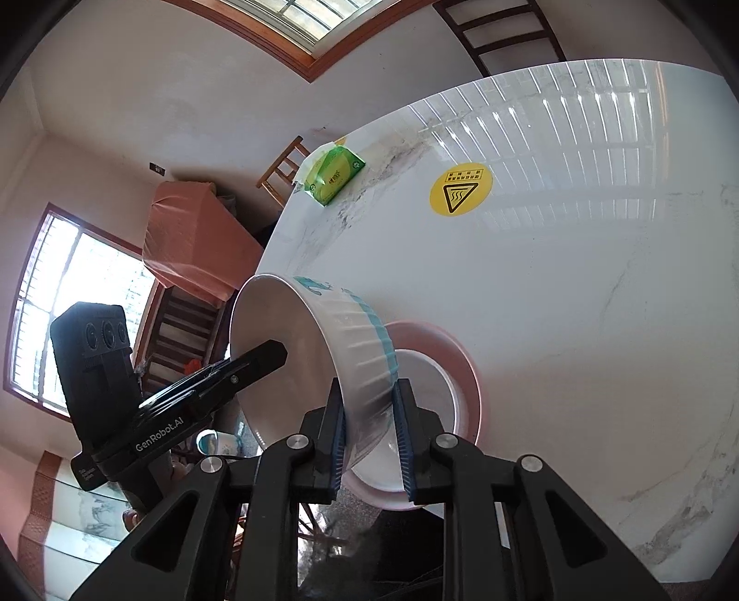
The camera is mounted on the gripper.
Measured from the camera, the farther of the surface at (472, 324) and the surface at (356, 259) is the surface at (356, 259).
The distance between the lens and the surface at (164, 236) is 1.89 m.
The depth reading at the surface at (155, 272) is 2.08 m.
